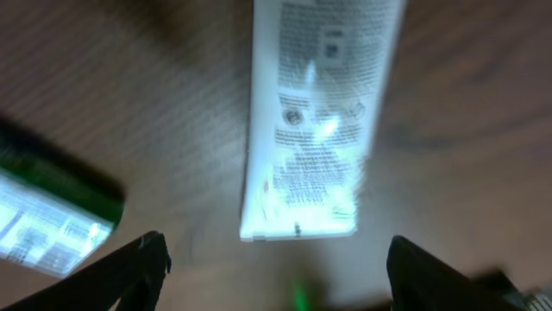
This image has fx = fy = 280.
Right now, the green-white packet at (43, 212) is 121 mm from the gripper tips.
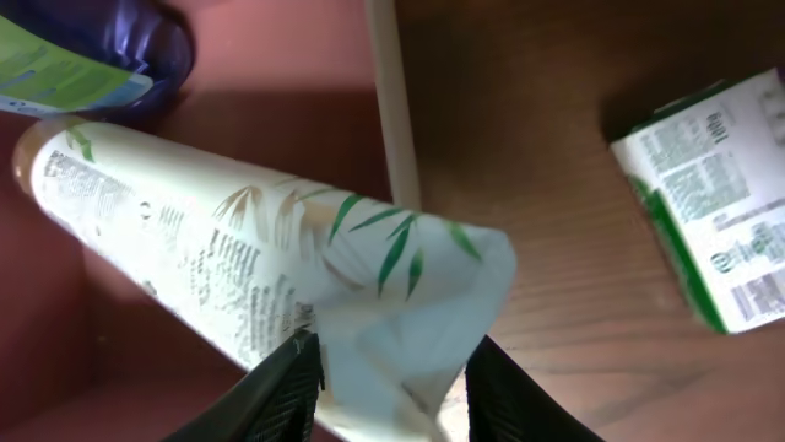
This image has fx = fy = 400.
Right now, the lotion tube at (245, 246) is 48 mm from the gripper tips.
